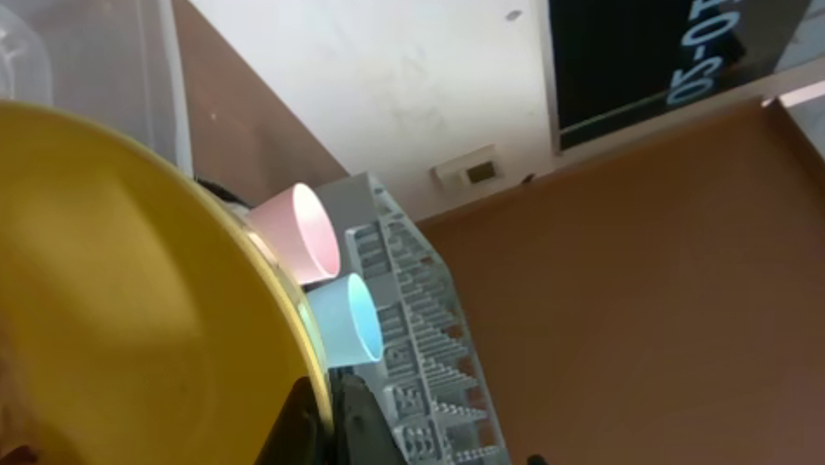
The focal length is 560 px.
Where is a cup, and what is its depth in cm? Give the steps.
Pixel: (290, 221)
Endpoints: (275, 196), (325, 279)
Apparent size = sqrt((325 - 275)**2 + (279 - 196)**2) = 97 px
True size ~ 7.1 cm
Depth = focal length * true size / apparent size = 560 * 7.1 / 97 = 41.0 cm
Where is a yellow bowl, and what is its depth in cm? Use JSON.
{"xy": [163, 353], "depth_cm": 11.9}
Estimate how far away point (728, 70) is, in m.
1.129
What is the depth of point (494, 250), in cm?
123.1
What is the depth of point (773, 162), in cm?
114.7
